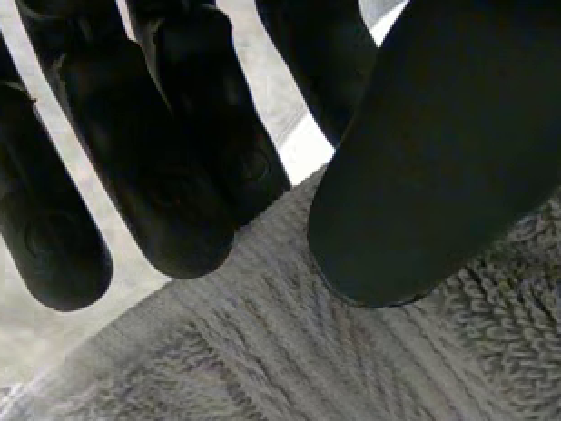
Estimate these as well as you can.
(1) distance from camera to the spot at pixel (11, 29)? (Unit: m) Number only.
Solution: 0.672
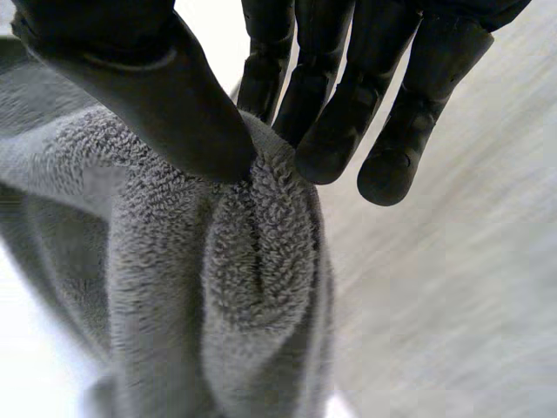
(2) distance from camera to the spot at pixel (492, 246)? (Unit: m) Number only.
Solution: 0.505
